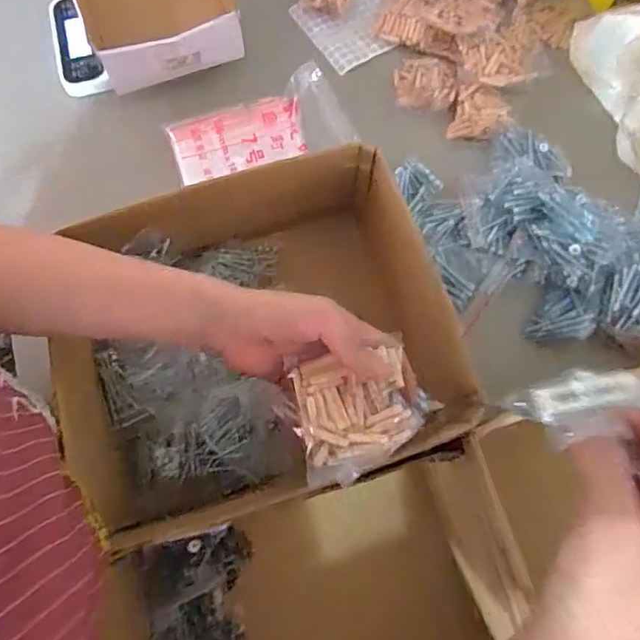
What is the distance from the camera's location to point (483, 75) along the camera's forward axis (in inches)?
24.18

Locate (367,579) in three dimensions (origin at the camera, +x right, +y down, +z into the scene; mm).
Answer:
(42, 227, 535)

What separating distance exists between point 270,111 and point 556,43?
1.215ft

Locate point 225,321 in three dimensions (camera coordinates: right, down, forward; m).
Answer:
(-0.068, 0.000, 0.395)

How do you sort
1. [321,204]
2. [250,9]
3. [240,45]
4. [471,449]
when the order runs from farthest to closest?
[250,9]
[240,45]
[321,204]
[471,449]

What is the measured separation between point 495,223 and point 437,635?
1.234 feet

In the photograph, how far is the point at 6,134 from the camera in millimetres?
606

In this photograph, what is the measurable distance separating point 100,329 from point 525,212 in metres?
0.422

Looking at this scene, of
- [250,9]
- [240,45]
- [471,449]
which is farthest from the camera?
[250,9]

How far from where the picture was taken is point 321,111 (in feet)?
2.105

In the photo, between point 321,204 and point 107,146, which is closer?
point 321,204

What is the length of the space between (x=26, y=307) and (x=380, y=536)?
14.34 inches

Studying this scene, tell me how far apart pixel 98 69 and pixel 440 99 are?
0.409 metres

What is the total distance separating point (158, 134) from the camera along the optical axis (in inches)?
24.57

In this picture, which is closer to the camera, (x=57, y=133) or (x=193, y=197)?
(x=193, y=197)

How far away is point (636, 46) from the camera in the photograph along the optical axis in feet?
1.928

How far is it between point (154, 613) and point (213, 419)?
0.513ft

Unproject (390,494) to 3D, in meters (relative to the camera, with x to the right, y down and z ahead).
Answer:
(0.066, 0.161, 0.558)

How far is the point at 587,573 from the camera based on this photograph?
0.294 metres

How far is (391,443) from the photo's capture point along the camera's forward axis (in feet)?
1.302

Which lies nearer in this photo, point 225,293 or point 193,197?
point 225,293

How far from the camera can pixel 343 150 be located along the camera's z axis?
0.482 meters

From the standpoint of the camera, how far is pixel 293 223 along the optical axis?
0.569 m
